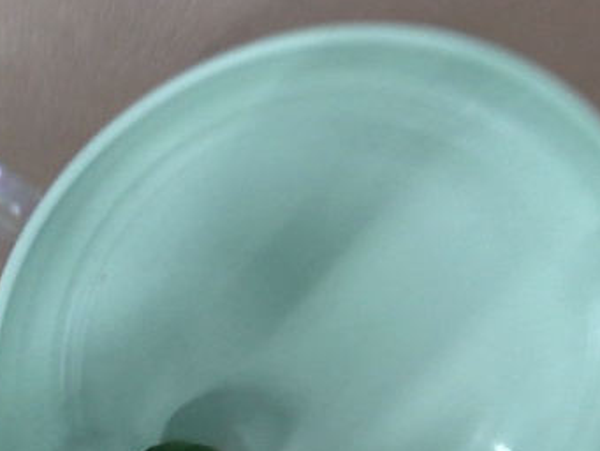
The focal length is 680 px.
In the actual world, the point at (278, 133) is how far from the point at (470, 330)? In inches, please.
3.3 in

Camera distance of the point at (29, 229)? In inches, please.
6.3 in

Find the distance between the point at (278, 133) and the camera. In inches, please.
7.4 in

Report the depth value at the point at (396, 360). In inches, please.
8.1 in

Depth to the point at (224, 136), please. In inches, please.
7.2 in

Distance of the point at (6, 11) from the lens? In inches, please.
7.0 in

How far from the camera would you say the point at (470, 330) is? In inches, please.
8.2 in

